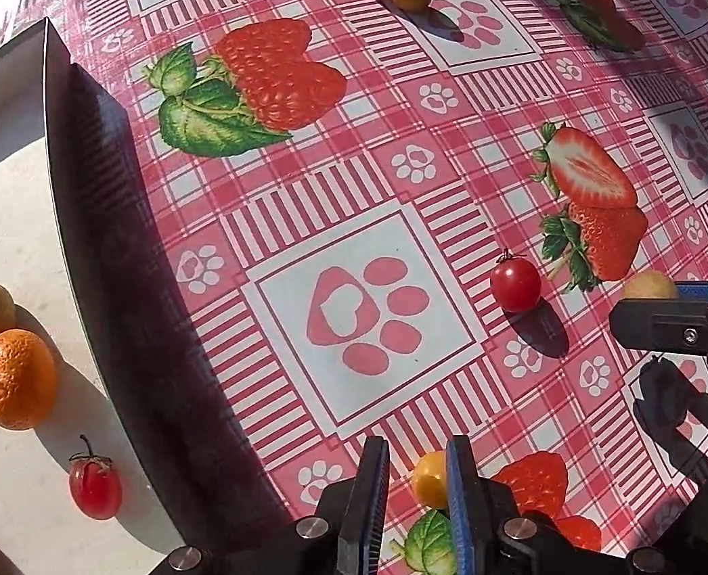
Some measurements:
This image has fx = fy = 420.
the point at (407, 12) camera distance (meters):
0.193
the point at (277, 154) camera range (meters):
0.166
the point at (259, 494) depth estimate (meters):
0.139
